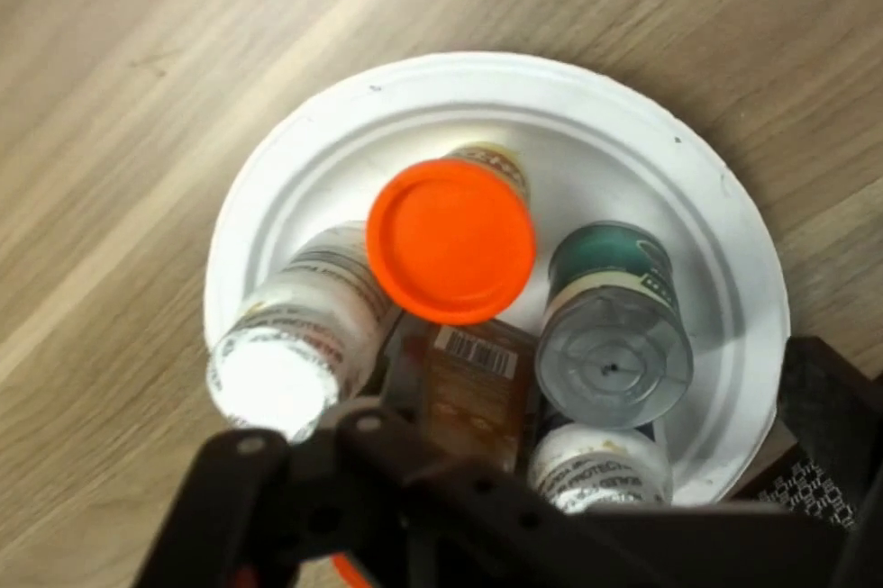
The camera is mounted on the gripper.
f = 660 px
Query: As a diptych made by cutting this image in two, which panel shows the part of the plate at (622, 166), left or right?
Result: right
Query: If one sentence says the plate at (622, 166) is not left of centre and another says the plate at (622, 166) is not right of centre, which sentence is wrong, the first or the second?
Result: the second
